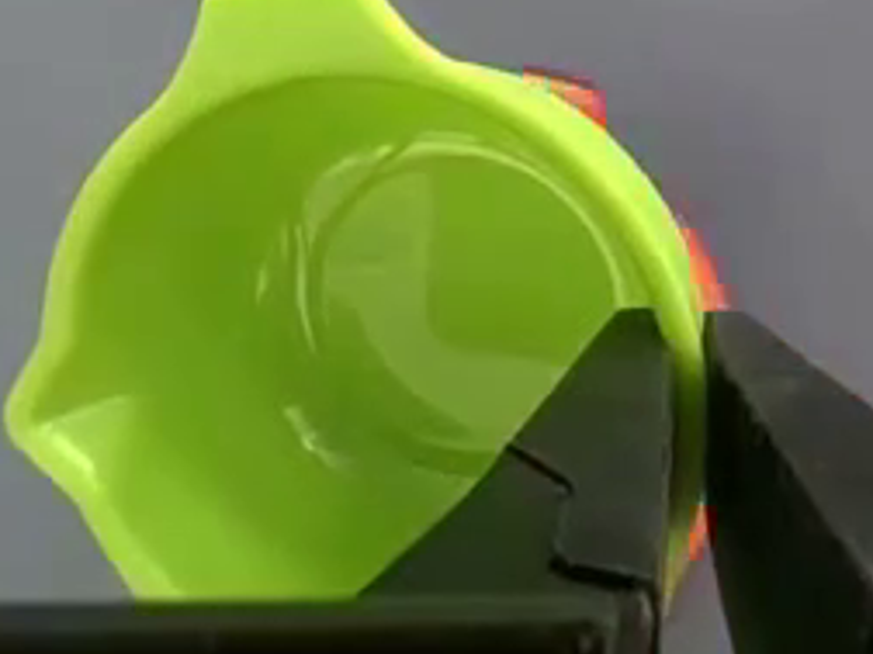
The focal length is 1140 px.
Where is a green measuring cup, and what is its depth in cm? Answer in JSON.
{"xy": [365, 237], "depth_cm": 13.2}
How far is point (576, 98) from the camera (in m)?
0.211
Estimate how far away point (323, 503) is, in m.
0.130
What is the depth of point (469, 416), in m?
0.134
